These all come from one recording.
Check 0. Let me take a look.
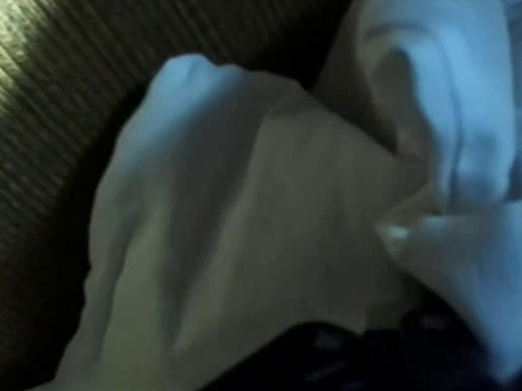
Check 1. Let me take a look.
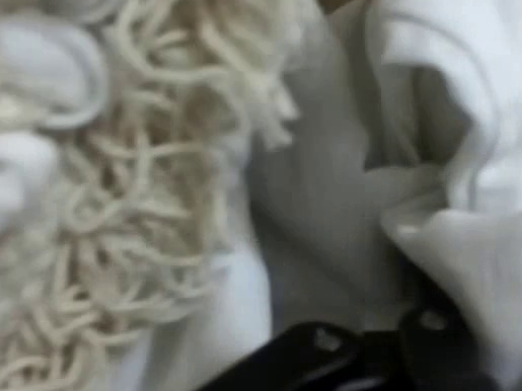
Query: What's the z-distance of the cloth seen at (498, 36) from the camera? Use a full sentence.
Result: From where the picture was taken, the cloth seen at (498, 36) is about 12.5 centimetres away.
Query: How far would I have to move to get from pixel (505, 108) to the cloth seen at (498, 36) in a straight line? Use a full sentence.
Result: In the real scene, pixel (505, 108) and the cloth seen at (498, 36) are separated by 1.3 centimetres, point to point.
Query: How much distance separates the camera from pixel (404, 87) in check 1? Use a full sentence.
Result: The camera is separated from pixel (404, 87) in check 1 by 12.8 centimetres.
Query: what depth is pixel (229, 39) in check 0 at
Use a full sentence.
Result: From where the picture was taken, pixel (229, 39) in check 0 is about 22.3 centimetres away.
